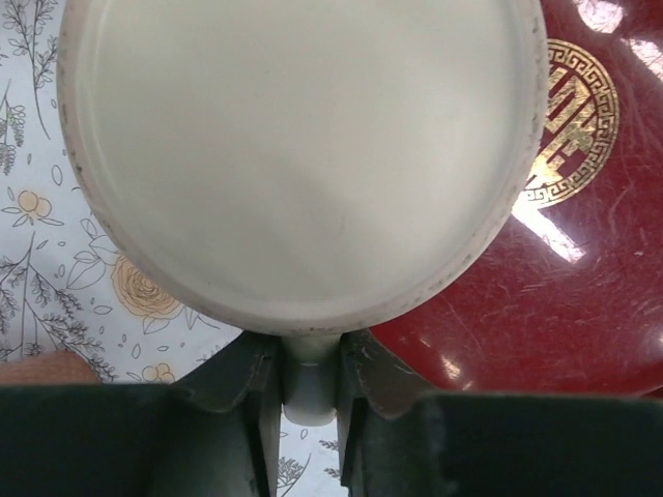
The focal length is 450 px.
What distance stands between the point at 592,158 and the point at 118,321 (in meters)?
0.238

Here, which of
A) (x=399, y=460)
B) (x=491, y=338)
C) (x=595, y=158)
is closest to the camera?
(x=399, y=460)

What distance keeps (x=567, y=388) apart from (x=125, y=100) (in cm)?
22.6

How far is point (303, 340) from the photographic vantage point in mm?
106

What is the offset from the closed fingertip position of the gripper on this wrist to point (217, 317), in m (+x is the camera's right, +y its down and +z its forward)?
(-0.019, -0.004, -0.046)

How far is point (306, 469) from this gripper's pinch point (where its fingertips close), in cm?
13.6

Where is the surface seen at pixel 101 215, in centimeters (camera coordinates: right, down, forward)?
(-5.2, -0.7, 9.8)

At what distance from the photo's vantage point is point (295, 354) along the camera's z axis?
11.0cm

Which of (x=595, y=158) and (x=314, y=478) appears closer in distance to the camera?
(x=595, y=158)

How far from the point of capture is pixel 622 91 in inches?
7.42

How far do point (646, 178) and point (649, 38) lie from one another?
56 mm

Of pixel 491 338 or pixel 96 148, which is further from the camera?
pixel 491 338

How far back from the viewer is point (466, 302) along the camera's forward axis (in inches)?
8.34

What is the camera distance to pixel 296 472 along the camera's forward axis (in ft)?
0.790

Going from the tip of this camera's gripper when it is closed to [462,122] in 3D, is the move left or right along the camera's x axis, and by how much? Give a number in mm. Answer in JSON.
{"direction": "right", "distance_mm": 34}

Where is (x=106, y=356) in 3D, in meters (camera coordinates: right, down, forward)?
(-0.120, 0.058, 0.231)

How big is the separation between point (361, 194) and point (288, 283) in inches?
0.98

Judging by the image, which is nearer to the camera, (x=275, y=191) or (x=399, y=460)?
(x=399, y=460)

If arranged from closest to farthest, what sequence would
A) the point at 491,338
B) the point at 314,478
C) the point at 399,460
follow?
the point at 399,460 → the point at 491,338 → the point at 314,478

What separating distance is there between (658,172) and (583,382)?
10.2 cm

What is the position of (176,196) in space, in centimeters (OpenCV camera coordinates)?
(-3.4, -1.1, 9.5)

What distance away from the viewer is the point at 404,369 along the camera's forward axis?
3.47 inches

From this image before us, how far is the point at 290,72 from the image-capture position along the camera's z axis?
0.089 meters

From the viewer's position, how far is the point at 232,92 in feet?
0.297

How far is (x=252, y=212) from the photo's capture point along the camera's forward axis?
0.095 metres

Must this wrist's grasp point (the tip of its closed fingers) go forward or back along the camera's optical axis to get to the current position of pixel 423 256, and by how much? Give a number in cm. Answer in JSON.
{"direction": "back", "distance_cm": 5.3}
